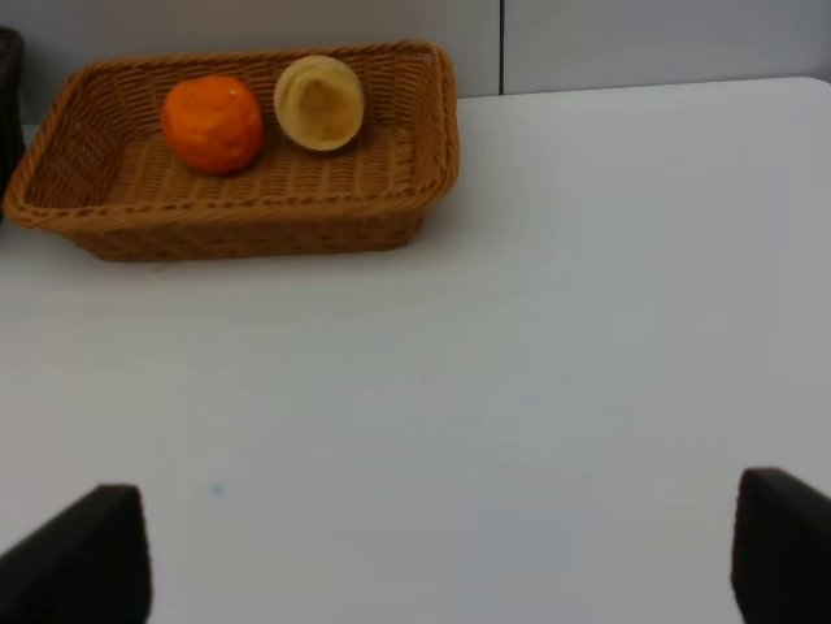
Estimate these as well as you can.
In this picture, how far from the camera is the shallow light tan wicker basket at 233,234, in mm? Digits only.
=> 524
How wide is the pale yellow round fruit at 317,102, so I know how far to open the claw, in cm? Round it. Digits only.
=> 6
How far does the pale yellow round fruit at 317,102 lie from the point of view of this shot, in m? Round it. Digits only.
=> 0.57
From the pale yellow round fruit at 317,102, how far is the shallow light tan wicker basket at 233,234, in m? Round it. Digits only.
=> 0.12
